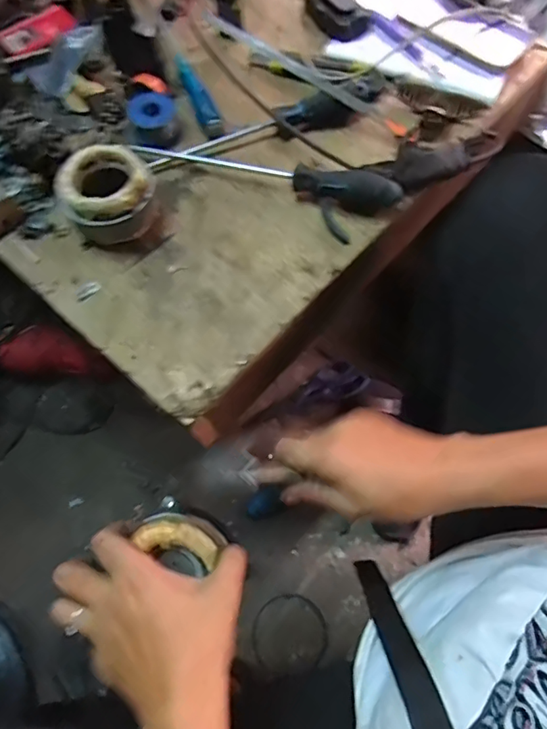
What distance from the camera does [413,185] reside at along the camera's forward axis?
556 mm

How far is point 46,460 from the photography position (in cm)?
79.4

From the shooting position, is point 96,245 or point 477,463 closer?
point 477,463

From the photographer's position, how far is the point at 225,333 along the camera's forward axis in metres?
0.496

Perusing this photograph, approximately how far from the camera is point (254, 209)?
55.4 cm

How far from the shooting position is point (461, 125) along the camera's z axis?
1.949ft

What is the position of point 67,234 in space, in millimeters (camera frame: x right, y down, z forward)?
(-216, -136, 539)

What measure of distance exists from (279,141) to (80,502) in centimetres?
57.7

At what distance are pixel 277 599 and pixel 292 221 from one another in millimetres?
500

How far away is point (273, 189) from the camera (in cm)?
56.2

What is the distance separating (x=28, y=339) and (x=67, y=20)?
430 millimetres

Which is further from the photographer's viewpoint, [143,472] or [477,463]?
[143,472]

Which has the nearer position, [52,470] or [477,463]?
[477,463]

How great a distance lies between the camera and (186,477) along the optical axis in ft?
2.542

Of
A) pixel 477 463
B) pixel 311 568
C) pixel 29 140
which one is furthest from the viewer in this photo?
pixel 311 568

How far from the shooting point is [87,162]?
0.505 metres

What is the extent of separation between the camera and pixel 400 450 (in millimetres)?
357

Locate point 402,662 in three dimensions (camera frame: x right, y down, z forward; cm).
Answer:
(8.4, 19.5, 33.5)

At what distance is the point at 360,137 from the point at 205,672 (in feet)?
1.772

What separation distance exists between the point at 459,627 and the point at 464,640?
1.1 cm

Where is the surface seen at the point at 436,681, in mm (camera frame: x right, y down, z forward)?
(99, 193, 312)

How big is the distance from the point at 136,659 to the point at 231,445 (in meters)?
0.485

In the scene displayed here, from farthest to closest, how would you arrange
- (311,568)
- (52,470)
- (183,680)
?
(52,470), (311,568), (183,680)
